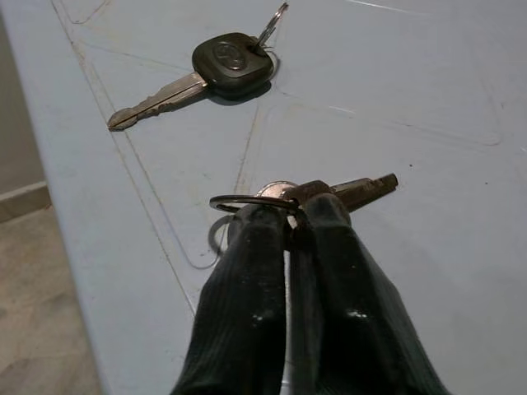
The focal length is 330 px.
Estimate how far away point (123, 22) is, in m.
0.18
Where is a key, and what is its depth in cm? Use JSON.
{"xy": [233, 66], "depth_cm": 13.9}
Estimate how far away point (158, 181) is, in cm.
11.6
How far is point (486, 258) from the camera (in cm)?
10.5
